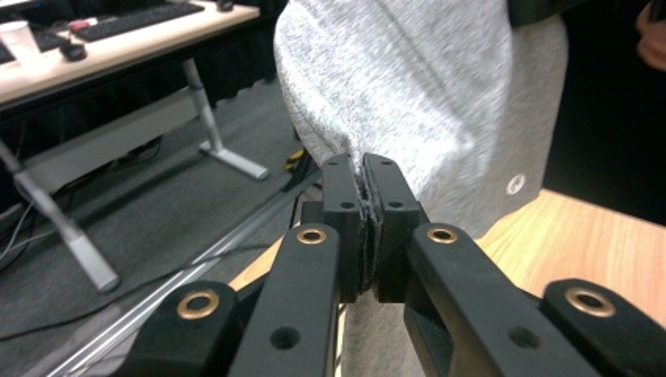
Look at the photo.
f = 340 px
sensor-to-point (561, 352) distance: 4.8 cm
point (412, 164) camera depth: 16.2 cm
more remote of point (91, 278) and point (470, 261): point (91, 278)
